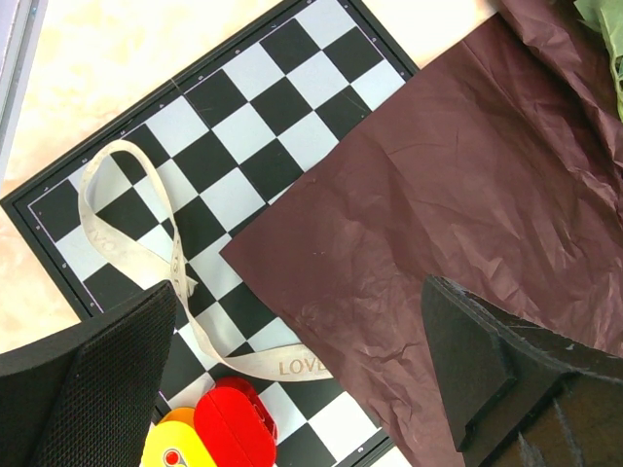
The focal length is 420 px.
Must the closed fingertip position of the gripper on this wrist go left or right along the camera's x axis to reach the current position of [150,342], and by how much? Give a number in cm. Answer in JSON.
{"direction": "left", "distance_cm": 4.3}

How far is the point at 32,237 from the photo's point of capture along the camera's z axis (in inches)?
11.94

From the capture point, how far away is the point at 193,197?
311 millimetres

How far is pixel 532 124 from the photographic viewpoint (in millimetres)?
346

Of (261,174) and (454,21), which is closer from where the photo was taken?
(261,174)

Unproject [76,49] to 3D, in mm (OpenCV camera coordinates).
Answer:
(-196, -154, 343)

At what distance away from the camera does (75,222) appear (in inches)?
12.05

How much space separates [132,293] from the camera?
11.83 inches

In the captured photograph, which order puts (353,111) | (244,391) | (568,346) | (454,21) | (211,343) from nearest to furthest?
(568,346), (244,391), (211,343), (353,111), (454,21)

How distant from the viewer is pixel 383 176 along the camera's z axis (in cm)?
31.4

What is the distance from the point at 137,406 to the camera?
0.360ft

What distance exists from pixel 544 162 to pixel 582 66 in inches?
3.02

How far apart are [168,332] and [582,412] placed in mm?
115

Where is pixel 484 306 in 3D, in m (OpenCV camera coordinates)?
(0.048, 0.020, 0.118)

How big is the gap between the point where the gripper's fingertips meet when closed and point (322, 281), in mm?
152

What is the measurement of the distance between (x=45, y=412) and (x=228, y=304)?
0.23 meters

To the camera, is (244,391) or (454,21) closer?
(244,391)

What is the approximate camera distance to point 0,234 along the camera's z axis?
321 millimetres

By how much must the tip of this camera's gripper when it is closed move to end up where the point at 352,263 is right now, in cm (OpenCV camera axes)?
(3.2, 0.2, 15.3)

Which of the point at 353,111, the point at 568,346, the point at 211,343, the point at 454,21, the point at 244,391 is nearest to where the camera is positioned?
the point at 568,346

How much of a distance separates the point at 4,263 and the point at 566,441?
376 millimetres

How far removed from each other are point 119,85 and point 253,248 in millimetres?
180

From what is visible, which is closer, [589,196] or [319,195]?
[319,195]

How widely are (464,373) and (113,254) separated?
0.27 m

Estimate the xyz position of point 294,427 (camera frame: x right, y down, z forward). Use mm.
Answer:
(-12, 137, 295)

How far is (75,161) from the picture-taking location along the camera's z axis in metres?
0.31

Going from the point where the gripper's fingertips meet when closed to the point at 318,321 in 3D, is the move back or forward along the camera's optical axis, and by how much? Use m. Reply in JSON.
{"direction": "forward", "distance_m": 0.147}
